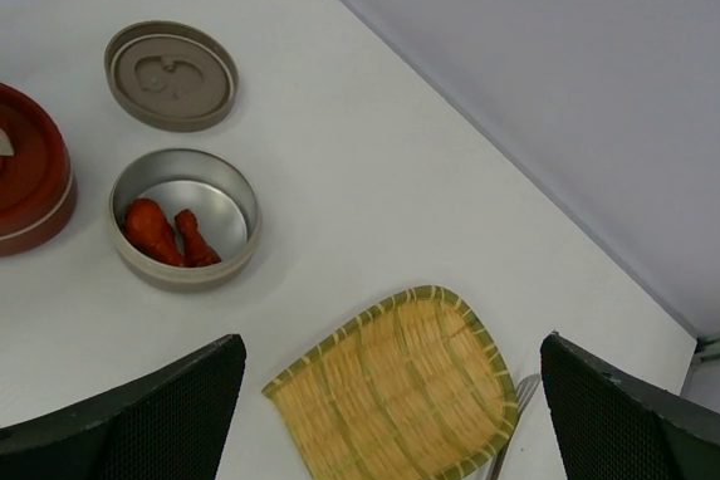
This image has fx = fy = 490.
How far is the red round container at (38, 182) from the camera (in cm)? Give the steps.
True span ≈ 10.1 cm
Edges: (38, 104), (38, 245)
Span in the image = 245 - 104 = 141 px
Depth = focal length × true span / span in the image = 490 × 10.1 / 141 = 35.1 cm
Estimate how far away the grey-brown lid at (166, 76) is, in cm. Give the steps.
True span ≈ 11.5 cm
Edges: (107, 76), (236, 76)
Span in the image = 236 - 107 = 129 px
Depth = focal length × true span / span in the image = 490 × 11.5 / 129 = 43.7 cm
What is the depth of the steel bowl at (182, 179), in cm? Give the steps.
True span ≈ 11.8 cm
Edges: (184, 150), (184, 290)
Span in the image = 290 - 150 = 140 px
Depth = focal length × true span / span in the image = 490 × 11.8 / 140 = 41.3 cm
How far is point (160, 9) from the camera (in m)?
0.499
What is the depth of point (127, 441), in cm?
8.5
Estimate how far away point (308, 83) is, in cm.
54.1
